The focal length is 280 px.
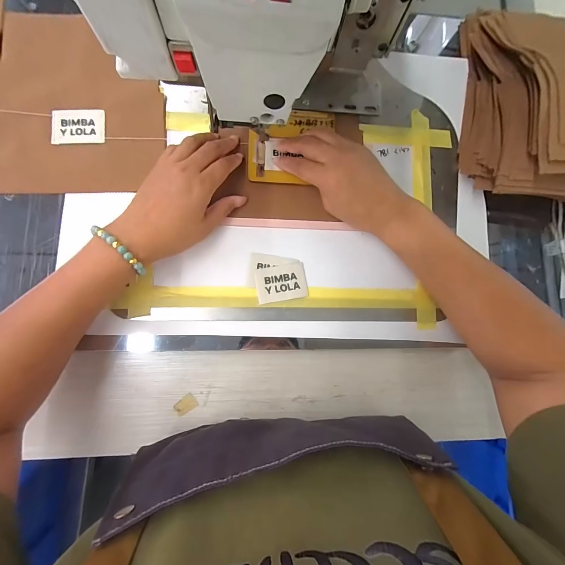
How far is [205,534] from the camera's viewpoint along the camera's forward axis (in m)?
0.17

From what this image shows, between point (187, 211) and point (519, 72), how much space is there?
399 mm

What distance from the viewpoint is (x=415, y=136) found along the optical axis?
0.36 meters

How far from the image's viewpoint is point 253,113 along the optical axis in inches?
9.68

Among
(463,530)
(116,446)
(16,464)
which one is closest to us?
(463,530)

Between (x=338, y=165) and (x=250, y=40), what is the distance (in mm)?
138

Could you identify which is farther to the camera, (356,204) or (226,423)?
(356,204)

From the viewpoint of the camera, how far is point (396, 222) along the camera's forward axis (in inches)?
11.56

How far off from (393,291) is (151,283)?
28.3 centimetres

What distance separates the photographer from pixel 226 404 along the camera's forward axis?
0.32m

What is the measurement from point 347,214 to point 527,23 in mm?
431

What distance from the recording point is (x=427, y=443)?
0.22m

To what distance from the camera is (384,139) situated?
35.8 cm

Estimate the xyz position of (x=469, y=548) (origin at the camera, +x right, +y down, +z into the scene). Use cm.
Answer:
(10.8, 15.4, 16.0)

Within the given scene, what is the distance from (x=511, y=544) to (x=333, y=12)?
1.079 feet

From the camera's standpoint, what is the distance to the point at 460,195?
1.174 feet

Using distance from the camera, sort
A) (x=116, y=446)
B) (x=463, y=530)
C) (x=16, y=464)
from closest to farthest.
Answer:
(x=463, y=530) < (x=16, y=464) < (x=116, y=446)

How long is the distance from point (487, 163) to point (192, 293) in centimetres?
37.8

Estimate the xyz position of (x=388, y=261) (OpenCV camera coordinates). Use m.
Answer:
(0.132, -0.027, 0.345)

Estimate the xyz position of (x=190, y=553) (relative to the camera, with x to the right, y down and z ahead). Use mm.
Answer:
(-53, 156, 159)

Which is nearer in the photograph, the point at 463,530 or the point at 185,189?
the point at 463,530

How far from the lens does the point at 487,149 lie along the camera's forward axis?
12.80 inches

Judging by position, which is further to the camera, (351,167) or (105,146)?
(105,146)
